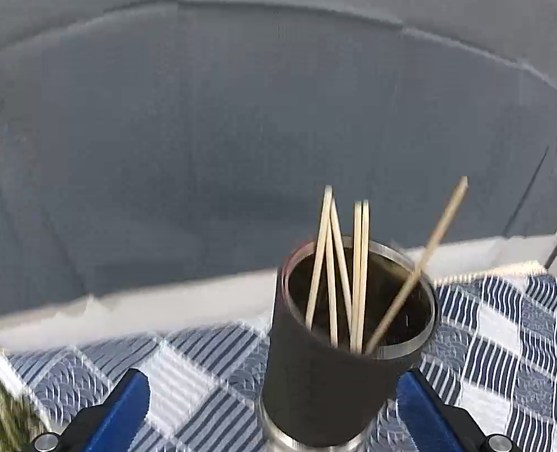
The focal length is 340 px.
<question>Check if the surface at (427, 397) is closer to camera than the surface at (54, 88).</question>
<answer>Yes.</answer>
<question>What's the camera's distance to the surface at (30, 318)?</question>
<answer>Approx. 35.1 cm.</answer>
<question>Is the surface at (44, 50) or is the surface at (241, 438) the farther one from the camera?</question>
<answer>The surface at (241, 438).</answer>
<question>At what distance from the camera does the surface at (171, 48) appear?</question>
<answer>Approx. 24.7 cm.</answer>
